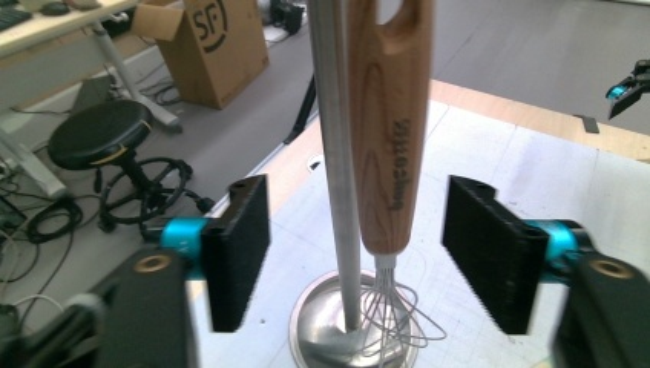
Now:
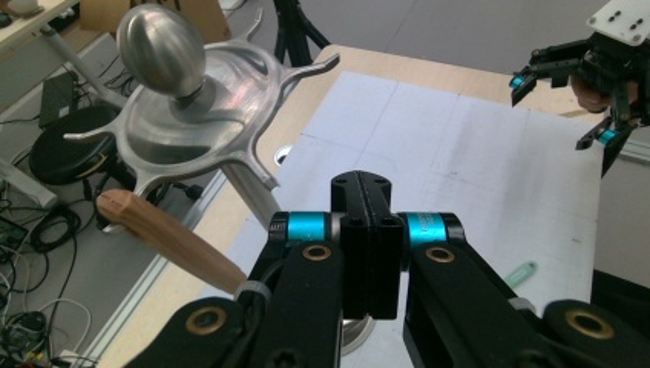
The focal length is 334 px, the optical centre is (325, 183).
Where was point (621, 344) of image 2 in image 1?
on the gripper
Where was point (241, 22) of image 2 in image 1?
[281, 53]
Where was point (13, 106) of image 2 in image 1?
[48, 99]
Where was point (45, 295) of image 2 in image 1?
[25, 288]
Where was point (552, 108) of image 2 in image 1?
[623, 152]
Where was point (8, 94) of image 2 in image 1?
[47, 82]
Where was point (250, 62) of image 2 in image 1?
moved
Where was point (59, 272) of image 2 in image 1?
[46, 266]
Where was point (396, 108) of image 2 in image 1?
[446, 129]
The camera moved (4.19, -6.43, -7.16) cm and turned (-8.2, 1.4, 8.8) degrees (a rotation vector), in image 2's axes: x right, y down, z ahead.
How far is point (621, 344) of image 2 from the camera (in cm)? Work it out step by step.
In image 1: it moves with the camera, so can't triangulate
Estimated depth ≈ 5.0 cm
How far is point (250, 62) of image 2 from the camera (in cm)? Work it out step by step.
In image 1: it moved, so can't triangulate
Estimated depth ≈ 15.3 cm
